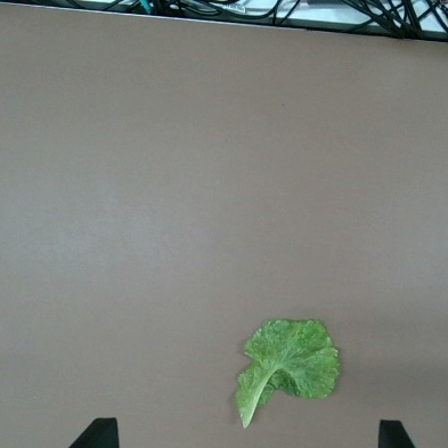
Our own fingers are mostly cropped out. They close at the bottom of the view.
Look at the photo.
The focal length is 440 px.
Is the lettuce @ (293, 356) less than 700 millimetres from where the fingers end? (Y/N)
Y
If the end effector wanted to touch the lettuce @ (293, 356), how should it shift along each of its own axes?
right: 34 millimetres, down: 84 millimetres, forward: 440 millimetres
